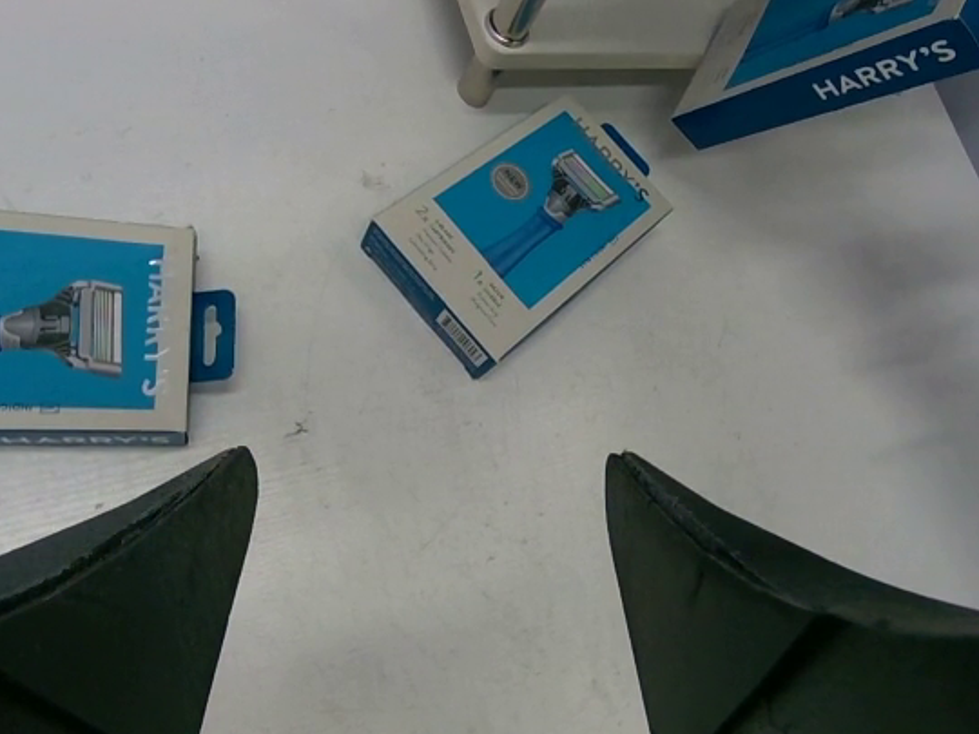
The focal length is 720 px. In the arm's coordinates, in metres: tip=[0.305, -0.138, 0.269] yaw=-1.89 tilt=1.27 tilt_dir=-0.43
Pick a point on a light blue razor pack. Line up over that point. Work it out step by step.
Light blue razor pack: pixel (506, 236)
Spot straight below the gripper: (288, 573)
Error right in the picture ≈ 0.109 m
Error up in the picture ≈ 0.203 m
Picture right, in the arm's axes = (cos(yaw), sin(yaw)) = (cos(-1.89), sin(-1.89)) = (-0.314, -0.949)
Picture up, in the arm's axes = (-sin(yaw), cos(yaw)) = (0.949, -0.314)
Move = error right × picture right + error up × picture up = 0.109 × (-0.314, -0.949) + 0.203 × (0.949, -0.314) = (0.158, -0.167) m
Goal = tip + move = (0.305, -0.138) + (0.158, -0.167) = (0.463, -0.305) m
Distance to move = √(0.158² + (-0.167)²) = 0.230 m
Lined up before the move (within 0.02 m)? 0.230 ≥ 0.02, so no
